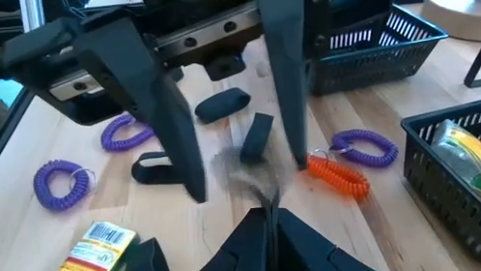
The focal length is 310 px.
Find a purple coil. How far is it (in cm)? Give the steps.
Position in the image: (346, 136)
Opposite edges: (332, 137), (396, 156)
Span in the image = sqrt((396 - 332)^2 + (156 - 137)^2) = 67 px
Physical span ≈ 5.7 cm
Distance from the camera = focal length * physical span / span in the image = 310 * 5.7 / 67 = 26.4 cm
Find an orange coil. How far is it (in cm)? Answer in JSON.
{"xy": [350, 183], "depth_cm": 24.7}
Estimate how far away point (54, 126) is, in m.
0.330
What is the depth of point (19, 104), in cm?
36.3
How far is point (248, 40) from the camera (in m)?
0.155
